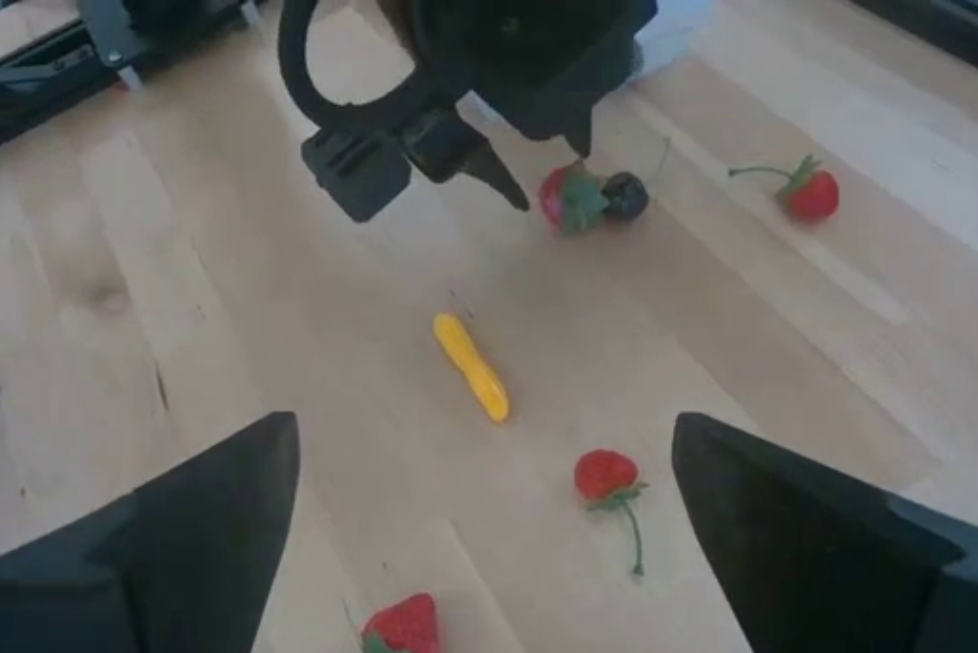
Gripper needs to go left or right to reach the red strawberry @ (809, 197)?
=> right
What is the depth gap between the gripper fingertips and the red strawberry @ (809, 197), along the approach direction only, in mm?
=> 222
